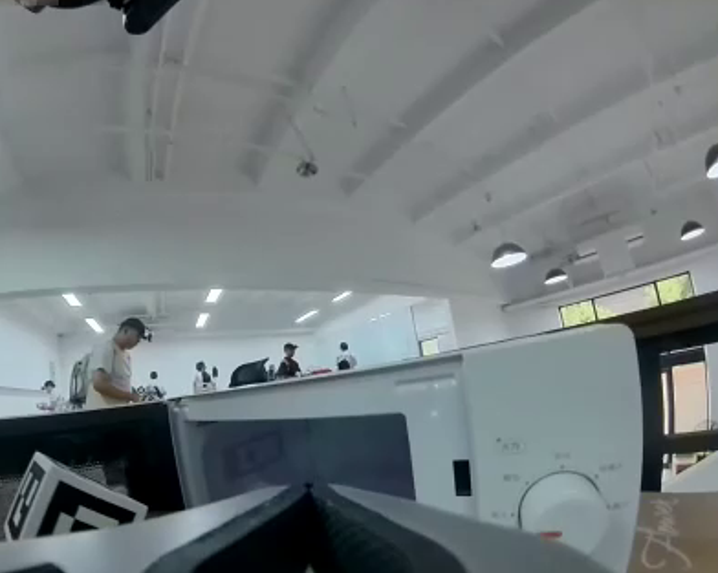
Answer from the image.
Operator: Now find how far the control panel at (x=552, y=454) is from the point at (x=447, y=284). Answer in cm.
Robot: Around 566.1 cm
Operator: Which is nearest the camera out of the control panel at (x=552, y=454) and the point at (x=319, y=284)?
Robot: The control panel at (x=552, y=454)
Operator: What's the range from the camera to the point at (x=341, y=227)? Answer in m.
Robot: Around 4.215 m
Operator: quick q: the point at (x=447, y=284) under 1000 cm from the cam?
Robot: Yes
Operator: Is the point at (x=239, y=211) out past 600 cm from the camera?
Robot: No
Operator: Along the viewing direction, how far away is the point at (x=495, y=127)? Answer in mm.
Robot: Around 3497 mm
